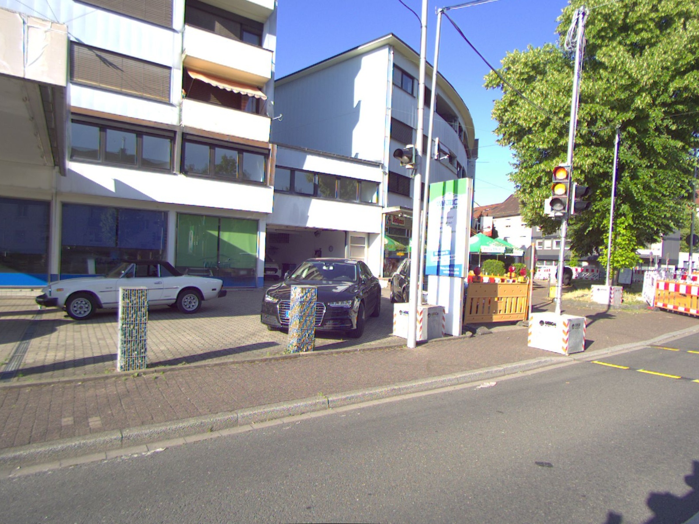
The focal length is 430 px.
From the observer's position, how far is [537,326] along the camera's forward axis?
811 centimetres

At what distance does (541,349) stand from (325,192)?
58.9 feet

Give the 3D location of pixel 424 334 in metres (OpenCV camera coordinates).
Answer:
(1.41, 1.31, 8.13)

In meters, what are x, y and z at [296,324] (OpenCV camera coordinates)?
(-0.79, 0.90, 6.43)

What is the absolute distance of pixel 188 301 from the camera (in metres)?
10.4

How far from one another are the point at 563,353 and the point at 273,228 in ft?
62.7

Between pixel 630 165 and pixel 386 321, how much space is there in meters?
12.6

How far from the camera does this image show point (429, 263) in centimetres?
917

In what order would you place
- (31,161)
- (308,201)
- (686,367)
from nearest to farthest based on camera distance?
(686,367)
(31,161)
(308,201)

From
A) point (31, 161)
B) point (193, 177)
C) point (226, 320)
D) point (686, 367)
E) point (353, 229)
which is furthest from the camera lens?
point (353, 229)

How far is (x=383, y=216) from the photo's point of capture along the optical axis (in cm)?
2189

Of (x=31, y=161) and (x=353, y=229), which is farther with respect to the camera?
(x=353, y=229)

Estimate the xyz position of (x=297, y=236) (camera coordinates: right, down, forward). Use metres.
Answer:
(-3.16, -1.47, 25.65)

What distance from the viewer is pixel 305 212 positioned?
1932 cm

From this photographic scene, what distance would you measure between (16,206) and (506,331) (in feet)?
49.4

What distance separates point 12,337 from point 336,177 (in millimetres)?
18176

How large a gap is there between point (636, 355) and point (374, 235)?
14.8m

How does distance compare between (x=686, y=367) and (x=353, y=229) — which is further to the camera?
(x=353, y=229)

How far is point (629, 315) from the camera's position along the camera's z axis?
1288cm

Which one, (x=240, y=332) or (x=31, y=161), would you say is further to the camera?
(x=31, y=161)

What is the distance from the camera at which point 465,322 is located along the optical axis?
31.7 feet

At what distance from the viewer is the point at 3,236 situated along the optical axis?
43.8ft

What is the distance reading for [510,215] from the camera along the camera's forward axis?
7442 cm
